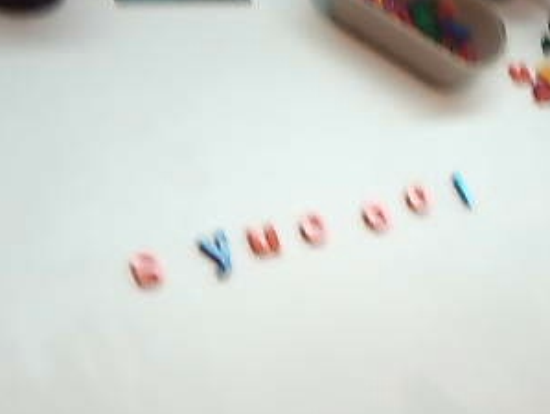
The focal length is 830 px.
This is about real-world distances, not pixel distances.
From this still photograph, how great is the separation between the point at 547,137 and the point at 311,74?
251 millimetres

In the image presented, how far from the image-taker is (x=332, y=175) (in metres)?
0.695

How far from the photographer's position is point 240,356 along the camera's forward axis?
573 mm

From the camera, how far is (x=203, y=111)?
0.688 metres

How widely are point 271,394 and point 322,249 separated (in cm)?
13.3

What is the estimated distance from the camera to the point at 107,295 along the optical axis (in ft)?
1.860

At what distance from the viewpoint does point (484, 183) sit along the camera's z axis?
75.2 cm

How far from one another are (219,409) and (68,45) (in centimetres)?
32.0

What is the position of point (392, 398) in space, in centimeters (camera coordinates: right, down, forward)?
(8.4, 13.8, 59.2)

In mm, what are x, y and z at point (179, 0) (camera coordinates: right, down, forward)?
(-84, -182, 752)

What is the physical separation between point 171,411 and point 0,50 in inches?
12.21

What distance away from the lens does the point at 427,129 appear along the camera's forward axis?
2.509 ft

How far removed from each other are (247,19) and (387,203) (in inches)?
8.56

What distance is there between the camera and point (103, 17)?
711 mm

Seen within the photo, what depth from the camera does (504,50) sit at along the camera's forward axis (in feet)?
2.608

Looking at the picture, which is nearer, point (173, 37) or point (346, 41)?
point (173, 37)

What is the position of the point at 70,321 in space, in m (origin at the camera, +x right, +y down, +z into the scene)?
(-0.131, 0.074, 0.548)

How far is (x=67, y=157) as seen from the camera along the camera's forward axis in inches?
24.40

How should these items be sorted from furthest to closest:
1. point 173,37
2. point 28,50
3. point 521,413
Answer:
point 173,37 > point 28,50 > point 521,413

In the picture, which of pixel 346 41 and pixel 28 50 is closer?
pixel 28 50

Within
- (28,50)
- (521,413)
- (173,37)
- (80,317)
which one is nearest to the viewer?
(80,317)

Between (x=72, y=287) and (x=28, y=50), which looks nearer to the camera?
(x=72, y=287)

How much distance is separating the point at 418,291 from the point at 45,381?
0.951 feet
